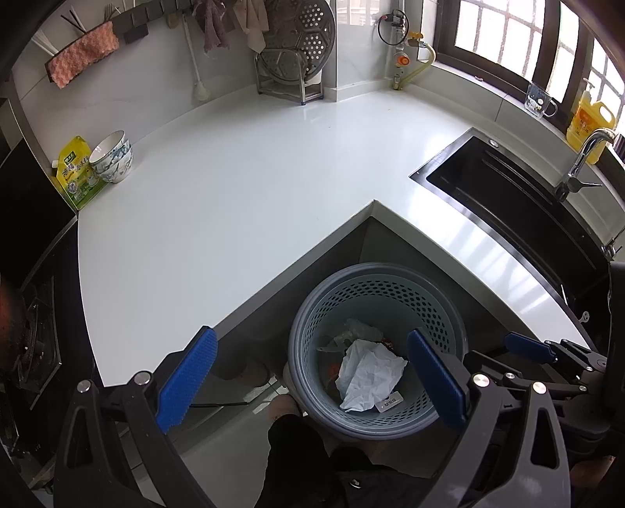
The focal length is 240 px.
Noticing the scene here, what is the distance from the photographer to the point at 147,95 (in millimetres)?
403

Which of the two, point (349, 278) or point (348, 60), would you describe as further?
point (348, 60)

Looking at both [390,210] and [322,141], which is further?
[322,141]

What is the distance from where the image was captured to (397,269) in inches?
14.20

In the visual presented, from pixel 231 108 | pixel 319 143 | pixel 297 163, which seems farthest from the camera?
pixel 231 108

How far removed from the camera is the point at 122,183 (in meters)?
0.43

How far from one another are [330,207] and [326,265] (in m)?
0.10

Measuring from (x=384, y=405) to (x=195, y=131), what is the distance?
2.520 feet

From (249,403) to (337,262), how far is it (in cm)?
81.9

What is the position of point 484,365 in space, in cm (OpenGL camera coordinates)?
(12.2, -7.3, -12.5)

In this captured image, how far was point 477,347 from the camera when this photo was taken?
37.7 centimetres

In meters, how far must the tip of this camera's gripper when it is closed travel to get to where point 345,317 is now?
0.37

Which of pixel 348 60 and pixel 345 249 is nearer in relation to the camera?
pixel 345 249

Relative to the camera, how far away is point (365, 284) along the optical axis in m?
0.40

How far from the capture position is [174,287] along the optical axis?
0.28 metres

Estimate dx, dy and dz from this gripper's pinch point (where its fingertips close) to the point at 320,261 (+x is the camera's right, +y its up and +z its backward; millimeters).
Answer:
(13, 35, -230)

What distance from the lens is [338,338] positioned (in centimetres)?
49.9

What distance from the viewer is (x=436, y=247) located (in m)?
0.30

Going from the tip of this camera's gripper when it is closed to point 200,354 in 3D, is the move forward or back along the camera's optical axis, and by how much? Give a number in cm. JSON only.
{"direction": "back", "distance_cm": 4.0}

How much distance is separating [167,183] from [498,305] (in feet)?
2.00

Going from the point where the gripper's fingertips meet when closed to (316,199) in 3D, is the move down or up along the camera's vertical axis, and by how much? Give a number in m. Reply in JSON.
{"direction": "up", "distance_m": 0.129}

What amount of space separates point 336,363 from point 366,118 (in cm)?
57.7

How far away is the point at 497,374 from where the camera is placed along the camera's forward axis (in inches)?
4.32

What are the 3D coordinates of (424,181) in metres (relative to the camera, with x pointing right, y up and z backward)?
(0.197, 0.140, -0.370)

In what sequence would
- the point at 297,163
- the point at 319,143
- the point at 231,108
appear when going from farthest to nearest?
the point at 231,108 > the point at 319,143 > the point at 297,163

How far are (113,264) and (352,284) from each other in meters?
0.41

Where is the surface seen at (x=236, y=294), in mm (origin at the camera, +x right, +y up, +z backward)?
(-89, -38, -272)
